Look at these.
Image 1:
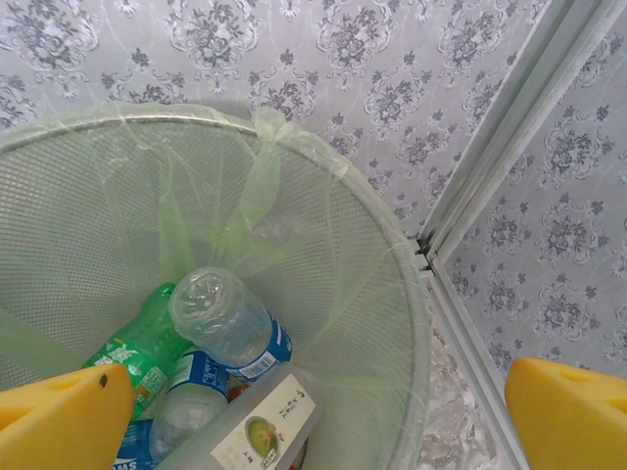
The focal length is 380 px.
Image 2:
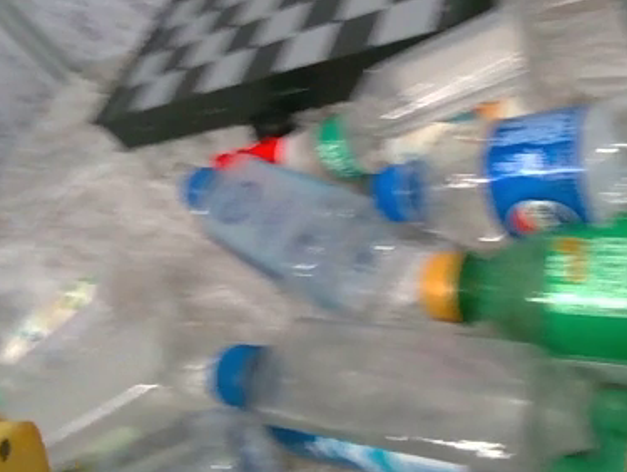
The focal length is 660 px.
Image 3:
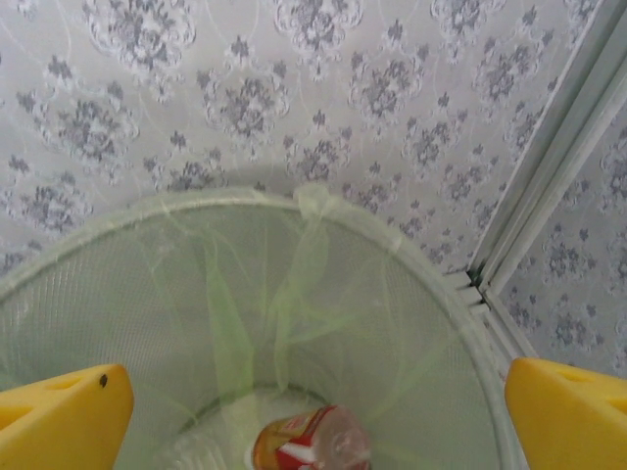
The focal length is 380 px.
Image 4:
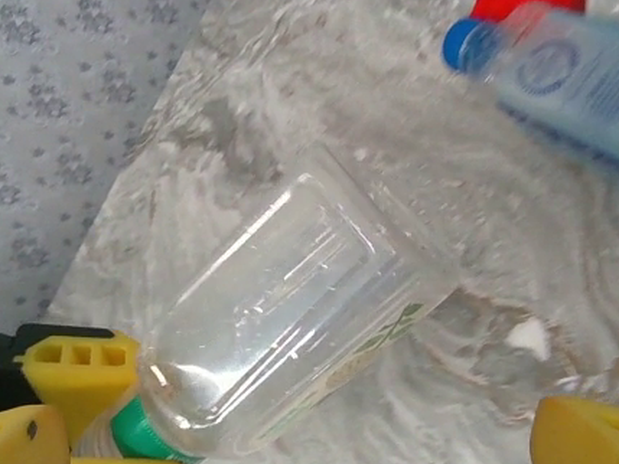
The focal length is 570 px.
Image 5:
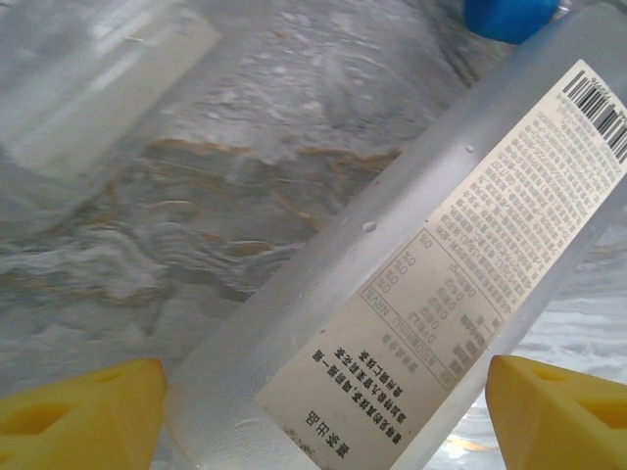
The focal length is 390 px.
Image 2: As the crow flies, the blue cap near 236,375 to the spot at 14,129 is 66.8 centimeters.
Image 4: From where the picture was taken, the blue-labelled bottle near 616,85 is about 23.3 centimeters away.
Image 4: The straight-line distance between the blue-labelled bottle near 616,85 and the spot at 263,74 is 35.3 centimeters.
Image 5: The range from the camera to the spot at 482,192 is 9.4 centimeters.
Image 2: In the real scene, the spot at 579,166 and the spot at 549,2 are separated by 20.3 centimeters, point to point.
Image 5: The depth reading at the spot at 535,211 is 9.8 centimeters.
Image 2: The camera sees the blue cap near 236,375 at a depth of 30.4 centimeters.
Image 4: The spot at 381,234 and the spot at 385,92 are 27.5 centimeters apart.
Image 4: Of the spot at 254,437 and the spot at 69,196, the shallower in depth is the spot at 254,437.
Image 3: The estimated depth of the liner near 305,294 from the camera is 28.1 centimeters.
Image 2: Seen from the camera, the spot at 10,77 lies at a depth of 83.5 centimeters.
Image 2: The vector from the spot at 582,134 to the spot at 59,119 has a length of 65.5 centimeters.
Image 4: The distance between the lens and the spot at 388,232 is 15.6 centimeters.
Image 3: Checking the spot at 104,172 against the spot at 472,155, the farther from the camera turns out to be the spot at 472,155.
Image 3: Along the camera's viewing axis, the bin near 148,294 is 26.6 centimeters out.
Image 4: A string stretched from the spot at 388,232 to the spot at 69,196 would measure 61.7 centimeters.
